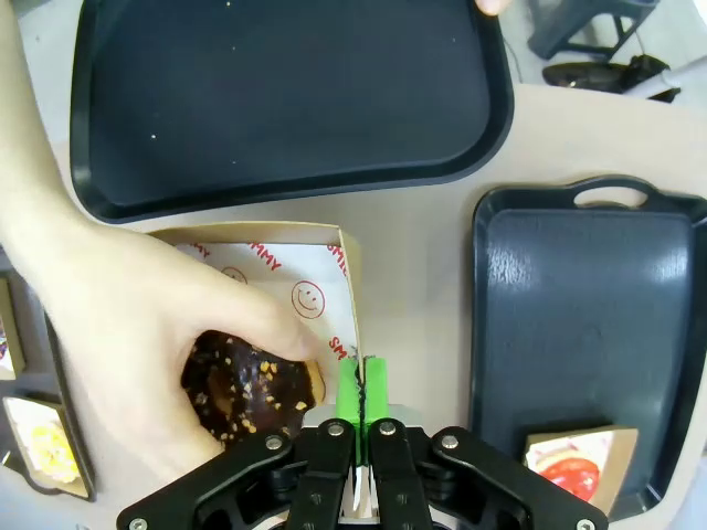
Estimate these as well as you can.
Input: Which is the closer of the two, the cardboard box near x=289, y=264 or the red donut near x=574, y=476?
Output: The cardboard box
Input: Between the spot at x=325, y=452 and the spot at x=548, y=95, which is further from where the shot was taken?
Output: The spot at x=548, y=95
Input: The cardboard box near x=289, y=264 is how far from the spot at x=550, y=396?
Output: 316 millimeters
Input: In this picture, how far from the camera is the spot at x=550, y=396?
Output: 358 millimeters
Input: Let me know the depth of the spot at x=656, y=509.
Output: 380 millimeters
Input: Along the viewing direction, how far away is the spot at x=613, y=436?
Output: 335 millimeters
